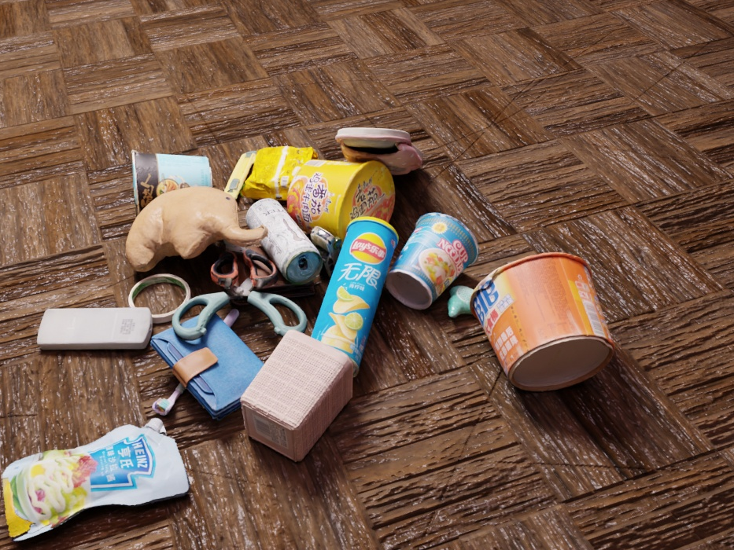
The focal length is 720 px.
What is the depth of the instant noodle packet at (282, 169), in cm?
118.5
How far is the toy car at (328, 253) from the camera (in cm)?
100.7
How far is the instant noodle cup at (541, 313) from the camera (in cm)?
86.0
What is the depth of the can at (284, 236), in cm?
100.9
